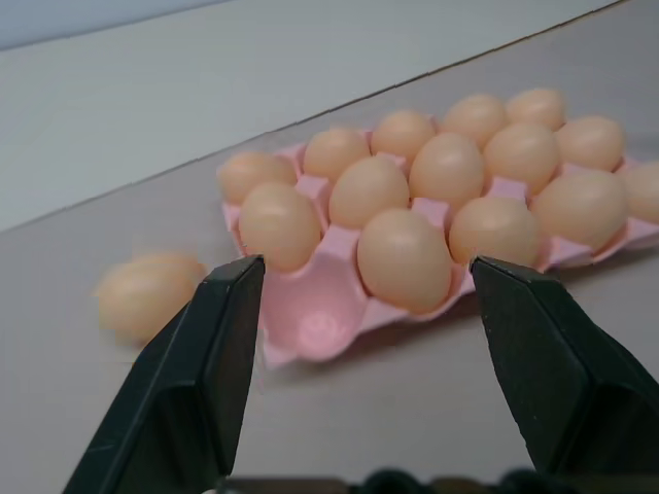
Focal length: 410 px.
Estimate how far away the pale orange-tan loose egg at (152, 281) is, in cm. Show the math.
True size ~ 4.3 cm
Edge pixels: (107, 329), (179, 253)
Size in the image = sqrt((179 - 107)**2 + (329 - 253)**2) = 105 px
Distance = focal length * true size / size in the image = 410 * 4.3 / 105 = 16.8 cm
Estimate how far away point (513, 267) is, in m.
0.09
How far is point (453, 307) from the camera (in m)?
0.19
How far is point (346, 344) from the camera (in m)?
0.16
